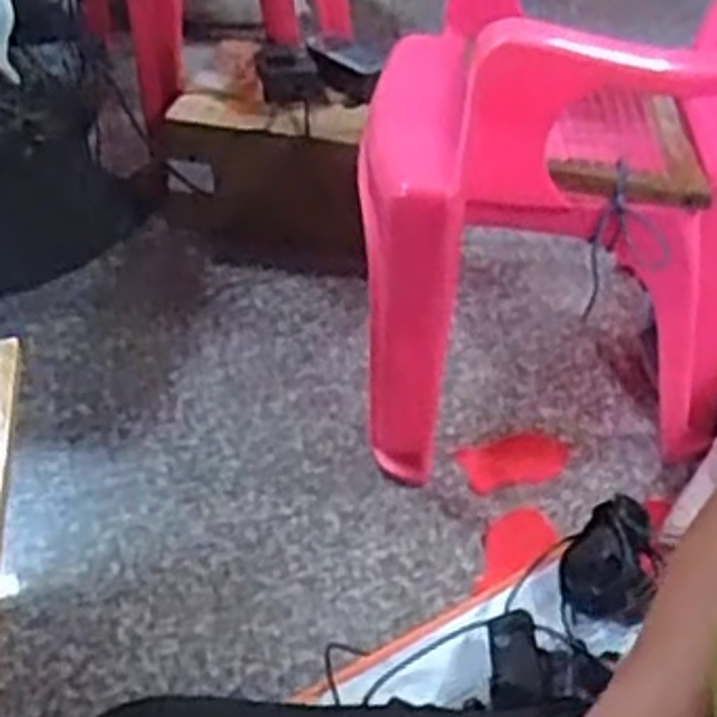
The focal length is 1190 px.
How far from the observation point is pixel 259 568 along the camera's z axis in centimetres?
115.2

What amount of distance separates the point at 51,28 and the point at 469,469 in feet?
2.188

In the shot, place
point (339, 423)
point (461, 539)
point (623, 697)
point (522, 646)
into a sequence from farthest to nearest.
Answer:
point (339, 423) → point (461, 539) → point (522, 646) → point (623, 697)

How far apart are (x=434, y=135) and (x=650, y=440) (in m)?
0.411

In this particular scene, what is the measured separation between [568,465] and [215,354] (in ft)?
1.392

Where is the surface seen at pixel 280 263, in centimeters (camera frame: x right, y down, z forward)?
(-9.9, -12.2, 153.9)

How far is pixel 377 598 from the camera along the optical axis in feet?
3.721

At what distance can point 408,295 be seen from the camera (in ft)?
3.832

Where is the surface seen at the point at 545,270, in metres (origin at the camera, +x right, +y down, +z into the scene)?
(0.243, -0.115, 1.531)

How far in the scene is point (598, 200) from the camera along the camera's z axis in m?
1.109

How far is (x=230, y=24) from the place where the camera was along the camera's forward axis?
2190 millimetres

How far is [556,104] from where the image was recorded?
3.298 feet

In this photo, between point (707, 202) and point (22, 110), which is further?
point (22, 110)

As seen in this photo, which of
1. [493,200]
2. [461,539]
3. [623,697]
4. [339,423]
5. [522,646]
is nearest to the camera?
[623,697]

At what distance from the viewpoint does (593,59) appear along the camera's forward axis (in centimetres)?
96.6

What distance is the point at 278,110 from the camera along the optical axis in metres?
1.533

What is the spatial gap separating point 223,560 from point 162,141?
56.4 cm

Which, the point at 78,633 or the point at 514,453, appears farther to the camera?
the point at 514,453

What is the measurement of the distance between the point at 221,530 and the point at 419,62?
0.542 metres

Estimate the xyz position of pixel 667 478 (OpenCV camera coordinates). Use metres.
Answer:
(0.326, 0.126, 1.244)

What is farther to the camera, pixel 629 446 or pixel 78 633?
pixel 629 446

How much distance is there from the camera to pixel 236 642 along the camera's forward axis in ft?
3.580

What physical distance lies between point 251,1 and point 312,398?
3.638 feet
